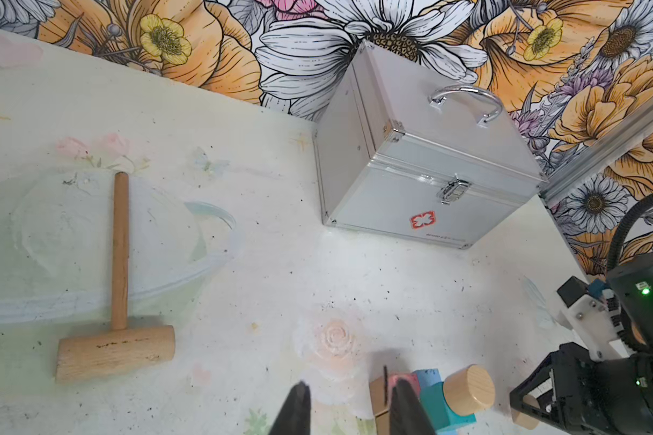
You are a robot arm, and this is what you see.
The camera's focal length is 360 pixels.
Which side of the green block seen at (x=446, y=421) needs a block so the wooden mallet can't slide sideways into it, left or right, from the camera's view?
Left
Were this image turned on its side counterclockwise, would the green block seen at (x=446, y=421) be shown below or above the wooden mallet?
Above
